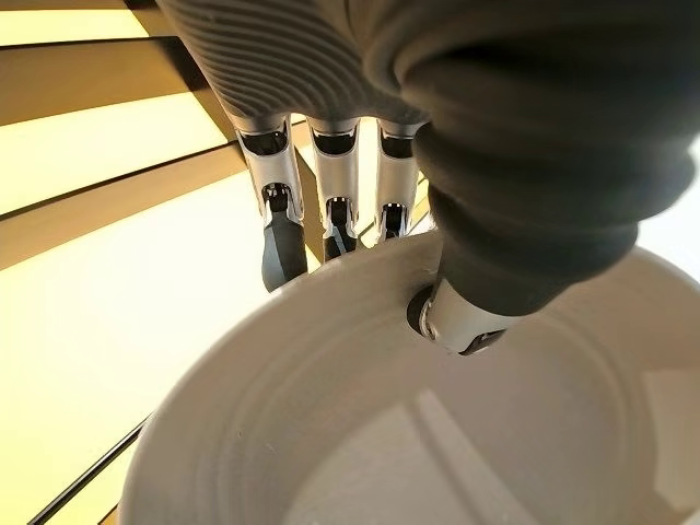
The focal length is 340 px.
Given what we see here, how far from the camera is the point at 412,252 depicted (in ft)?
0.344

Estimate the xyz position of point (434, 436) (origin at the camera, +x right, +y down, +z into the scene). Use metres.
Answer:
(0.035, 0.070, 0.155)

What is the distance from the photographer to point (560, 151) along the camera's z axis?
0.049 m

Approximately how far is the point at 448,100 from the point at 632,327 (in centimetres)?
12.7

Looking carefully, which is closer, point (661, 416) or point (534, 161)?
point (534, 161)

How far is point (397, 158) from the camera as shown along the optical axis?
0.448 ft

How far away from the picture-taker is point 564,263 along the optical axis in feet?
0.209

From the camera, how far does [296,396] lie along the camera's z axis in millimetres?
135

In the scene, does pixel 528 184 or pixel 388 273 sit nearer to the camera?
pixel 528 184

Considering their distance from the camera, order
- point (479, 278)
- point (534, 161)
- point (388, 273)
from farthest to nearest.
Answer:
1. point (388, 273)
2. point (479, 278)
3. point (534, 161)

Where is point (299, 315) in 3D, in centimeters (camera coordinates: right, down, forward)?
(-1.9, 1.1, 11.0)

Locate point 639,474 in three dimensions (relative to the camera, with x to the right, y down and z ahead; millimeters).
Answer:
(118, 81, 143)

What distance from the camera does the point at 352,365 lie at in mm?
138

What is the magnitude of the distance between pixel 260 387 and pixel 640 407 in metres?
0.155

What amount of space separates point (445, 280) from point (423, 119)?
5.5 cm

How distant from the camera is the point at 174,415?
0.343 ft

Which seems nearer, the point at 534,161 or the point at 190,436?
the point at 534,161

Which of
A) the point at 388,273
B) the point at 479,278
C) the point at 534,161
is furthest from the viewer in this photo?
the point at 388,273

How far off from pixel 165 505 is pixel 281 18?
139 mm

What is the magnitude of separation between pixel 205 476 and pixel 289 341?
0.059 metres

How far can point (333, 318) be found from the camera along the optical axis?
11.8 cm

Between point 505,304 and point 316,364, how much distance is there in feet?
0.251

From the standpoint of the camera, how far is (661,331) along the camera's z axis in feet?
0.407
